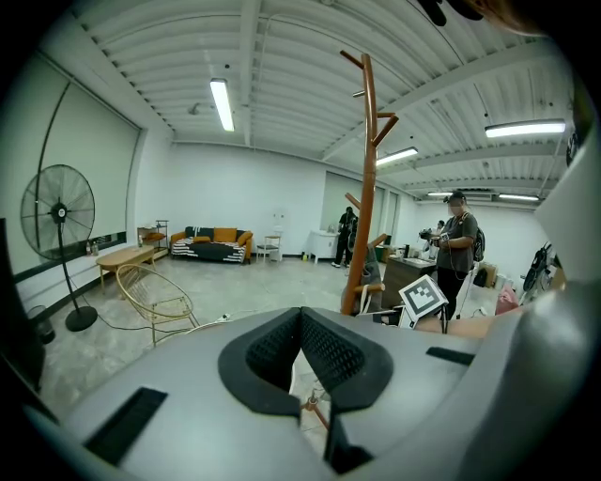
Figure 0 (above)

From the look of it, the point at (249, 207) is 3.94 m from the camera.
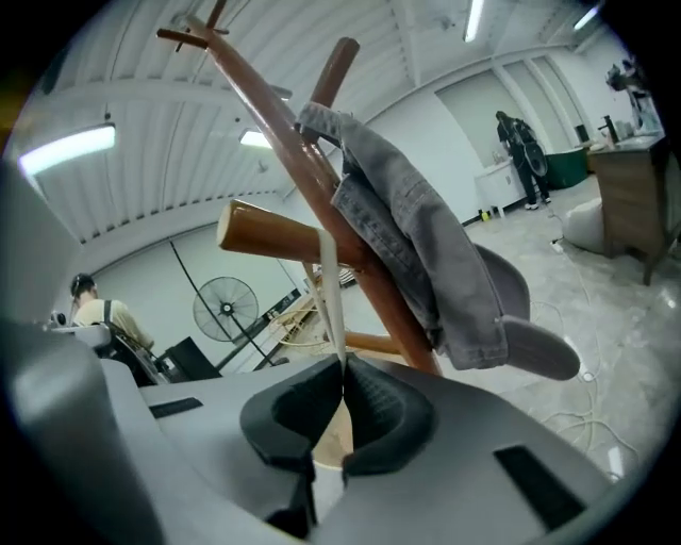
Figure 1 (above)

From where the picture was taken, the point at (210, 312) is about 1.75 m away.
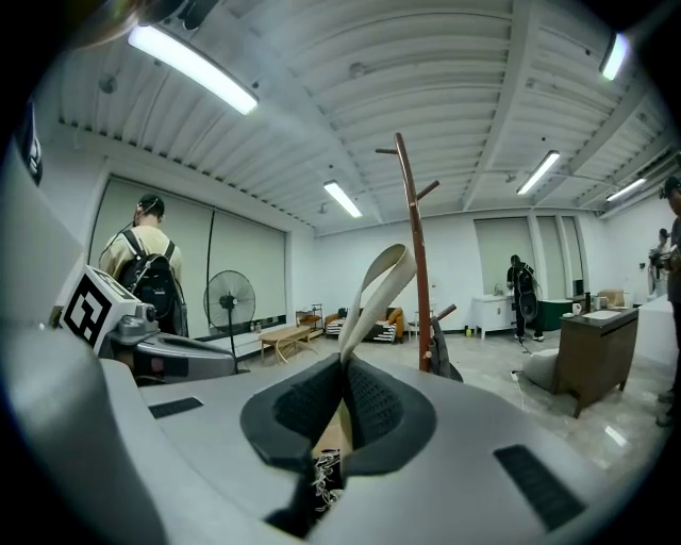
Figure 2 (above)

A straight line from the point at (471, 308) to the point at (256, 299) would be 5.40 m long.
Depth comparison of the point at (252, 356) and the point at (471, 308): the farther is the point at (471, 308).
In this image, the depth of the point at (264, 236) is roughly 3.89 m.
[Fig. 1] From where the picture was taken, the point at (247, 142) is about 1.60 m away.
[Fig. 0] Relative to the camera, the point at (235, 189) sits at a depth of 3.75 m.
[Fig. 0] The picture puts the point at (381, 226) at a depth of 5.19 m.
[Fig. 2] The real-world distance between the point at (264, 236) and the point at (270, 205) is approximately 0.84 m.
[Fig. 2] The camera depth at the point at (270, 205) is 3.73 m.
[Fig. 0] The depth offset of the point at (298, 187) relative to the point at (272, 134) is 0.99 m.
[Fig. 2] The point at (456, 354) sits 2.49 m from the camera.
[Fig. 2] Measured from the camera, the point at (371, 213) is 4.46 m away.
